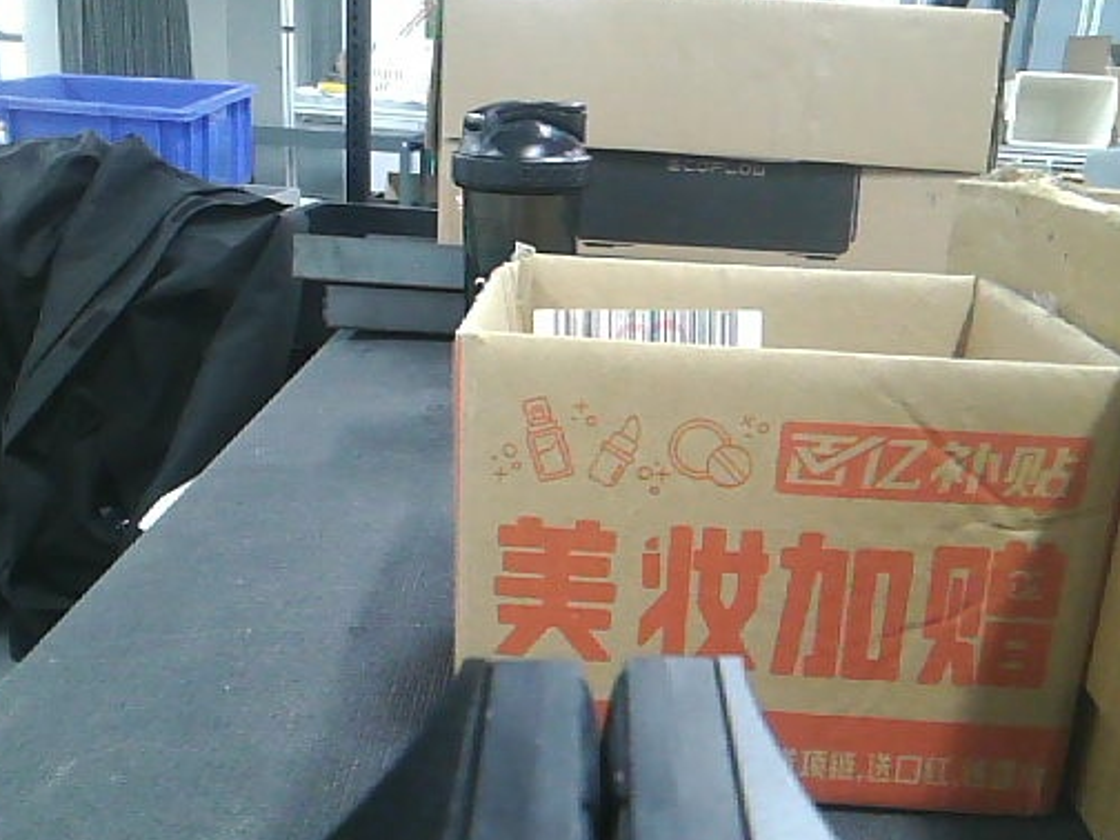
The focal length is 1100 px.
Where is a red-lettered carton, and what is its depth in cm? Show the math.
Location: (841, 478)
Opposite edges: (458, 509), (1105, 554)
Apparent size = √((1105 - 458)² + (554 - 509)²) = 649 px
Physical size ≈ 20.0 cm
Distance from the camera = focal length × physical size / apparent size = 1100 × 20.0 / 649 = 33.9 cm
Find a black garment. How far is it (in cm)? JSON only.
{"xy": [96, 301], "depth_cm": 107.1}
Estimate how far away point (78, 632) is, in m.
0.44
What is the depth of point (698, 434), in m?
0.33
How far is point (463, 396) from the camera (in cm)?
33.2
